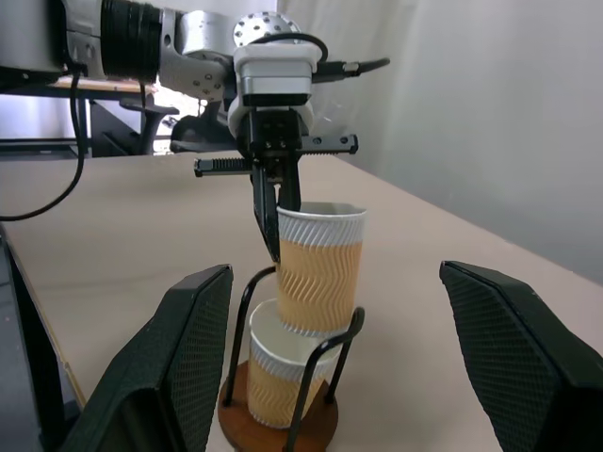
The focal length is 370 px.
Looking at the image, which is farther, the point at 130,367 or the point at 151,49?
the point at 151,49

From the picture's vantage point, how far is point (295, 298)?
248mm

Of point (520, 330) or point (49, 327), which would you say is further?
point (49, 327)

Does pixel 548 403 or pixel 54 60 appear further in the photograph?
pixel 54 60

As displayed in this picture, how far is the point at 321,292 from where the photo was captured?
0.242m

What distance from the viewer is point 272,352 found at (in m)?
0.255

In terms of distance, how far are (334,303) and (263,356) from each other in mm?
63

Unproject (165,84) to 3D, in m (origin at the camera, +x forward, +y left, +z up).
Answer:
(0.323, 0.114, 0.123)

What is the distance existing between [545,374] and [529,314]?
12 millimetres

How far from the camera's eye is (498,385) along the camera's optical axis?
76 mm

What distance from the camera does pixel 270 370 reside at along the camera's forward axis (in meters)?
0.259

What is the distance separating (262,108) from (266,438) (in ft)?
0.794

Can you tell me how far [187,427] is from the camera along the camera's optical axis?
0.221 feet

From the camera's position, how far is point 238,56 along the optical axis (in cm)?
23.4

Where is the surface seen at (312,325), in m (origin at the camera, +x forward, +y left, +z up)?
(0.251, -0.010, -0.067)

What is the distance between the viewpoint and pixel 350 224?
0.231 meters

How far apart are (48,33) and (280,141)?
19.5 cm

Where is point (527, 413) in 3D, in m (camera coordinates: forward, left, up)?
(0.067, -0.042, -0.034)

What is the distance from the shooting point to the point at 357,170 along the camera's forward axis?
912 mm

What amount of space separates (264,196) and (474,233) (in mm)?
586
